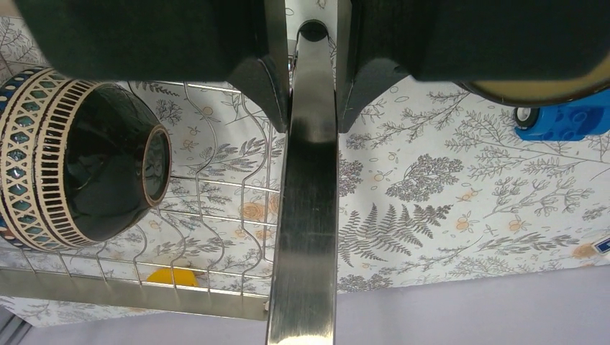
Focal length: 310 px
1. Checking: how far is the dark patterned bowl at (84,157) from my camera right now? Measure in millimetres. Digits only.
157
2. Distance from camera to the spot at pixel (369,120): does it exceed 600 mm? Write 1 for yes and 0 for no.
0
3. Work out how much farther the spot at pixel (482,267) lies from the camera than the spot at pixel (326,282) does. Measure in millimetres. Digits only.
289
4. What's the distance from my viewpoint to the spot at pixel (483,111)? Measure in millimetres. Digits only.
257
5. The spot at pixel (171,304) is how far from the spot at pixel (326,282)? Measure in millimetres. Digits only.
287
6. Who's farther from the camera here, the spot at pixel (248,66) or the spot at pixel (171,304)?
spot at pixel (171,304)
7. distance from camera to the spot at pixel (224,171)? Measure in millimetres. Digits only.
305
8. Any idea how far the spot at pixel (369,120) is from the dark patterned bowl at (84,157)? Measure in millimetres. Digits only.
204
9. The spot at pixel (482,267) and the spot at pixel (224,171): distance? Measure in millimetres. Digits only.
335
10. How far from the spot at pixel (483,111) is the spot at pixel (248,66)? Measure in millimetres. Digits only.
249
